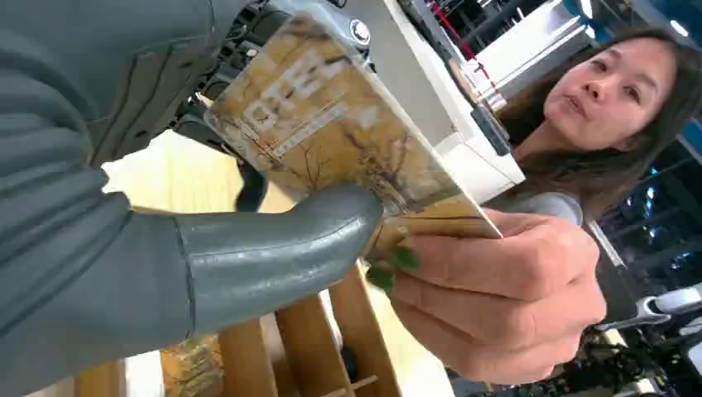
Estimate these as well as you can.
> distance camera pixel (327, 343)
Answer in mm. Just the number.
289
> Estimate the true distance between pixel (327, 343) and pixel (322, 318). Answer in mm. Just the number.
21
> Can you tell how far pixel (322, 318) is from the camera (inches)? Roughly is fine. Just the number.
12
